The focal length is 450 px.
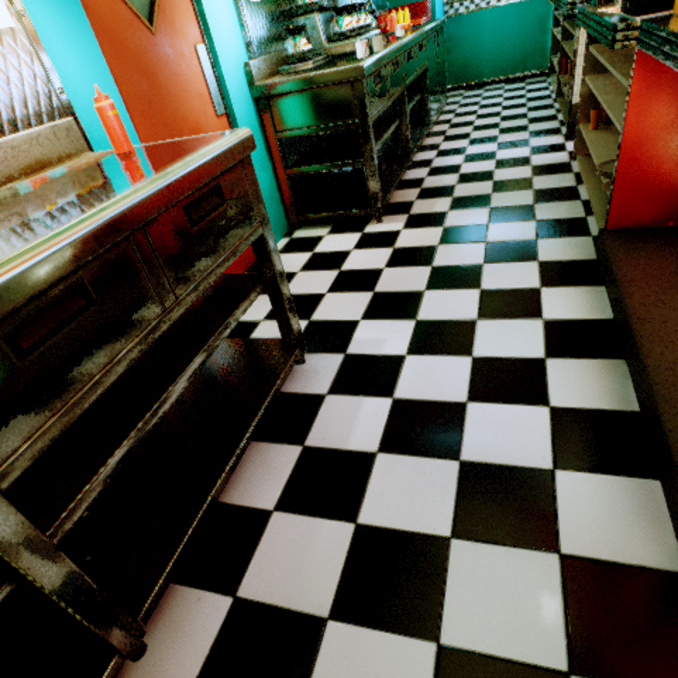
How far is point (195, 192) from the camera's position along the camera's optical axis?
1.58 metres

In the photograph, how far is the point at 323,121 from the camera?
11.8ft

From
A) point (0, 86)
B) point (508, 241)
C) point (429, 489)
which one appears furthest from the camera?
point (508, 241)

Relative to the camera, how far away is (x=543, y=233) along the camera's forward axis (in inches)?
126

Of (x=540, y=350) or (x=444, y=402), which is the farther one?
(x=540, y=350)

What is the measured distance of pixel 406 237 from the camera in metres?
3.59

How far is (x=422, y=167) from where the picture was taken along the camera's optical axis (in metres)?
5.07

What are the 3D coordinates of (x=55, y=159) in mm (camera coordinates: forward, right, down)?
(2004, -1204, -752)

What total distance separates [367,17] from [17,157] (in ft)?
12.2

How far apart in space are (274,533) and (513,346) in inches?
56.6

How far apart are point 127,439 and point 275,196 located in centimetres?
302

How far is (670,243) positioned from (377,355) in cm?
170

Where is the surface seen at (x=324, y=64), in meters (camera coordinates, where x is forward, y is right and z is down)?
(3.91, -0.11, -2.25)

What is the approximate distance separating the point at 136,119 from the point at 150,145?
0.82 m

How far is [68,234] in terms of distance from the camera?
3.63ft

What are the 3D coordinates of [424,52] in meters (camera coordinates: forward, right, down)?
(5.63, 1.03, -3.38)

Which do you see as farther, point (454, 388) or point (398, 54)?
point (398, 54)

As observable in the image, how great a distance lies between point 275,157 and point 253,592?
3374 mm

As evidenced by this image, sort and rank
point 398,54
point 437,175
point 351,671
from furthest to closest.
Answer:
1. point 437,175
2. point 398,54
3. point 351,671

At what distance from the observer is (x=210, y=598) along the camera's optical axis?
1450 millimetres

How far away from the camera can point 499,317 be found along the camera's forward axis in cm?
245

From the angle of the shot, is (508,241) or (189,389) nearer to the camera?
(189,389)

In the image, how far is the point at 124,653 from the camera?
4.10 ft
